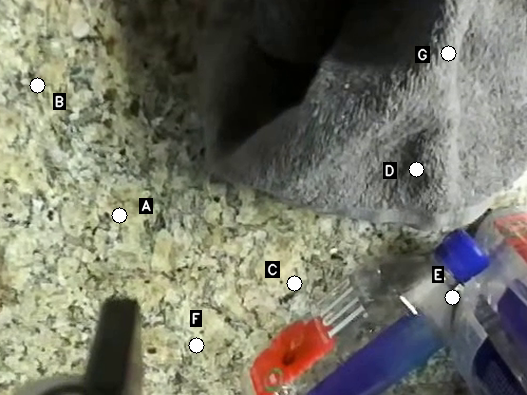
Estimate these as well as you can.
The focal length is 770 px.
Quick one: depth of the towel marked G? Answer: 13.0 in
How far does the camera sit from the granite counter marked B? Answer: 17.1 in
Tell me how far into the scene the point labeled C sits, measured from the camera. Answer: 20.7 in
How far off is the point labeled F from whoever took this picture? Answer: 21.1 in
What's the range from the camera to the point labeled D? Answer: 16.5 in
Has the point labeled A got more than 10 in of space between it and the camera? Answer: Yes
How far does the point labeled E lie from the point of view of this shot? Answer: 19.6 in
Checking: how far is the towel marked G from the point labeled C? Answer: 9.3 in
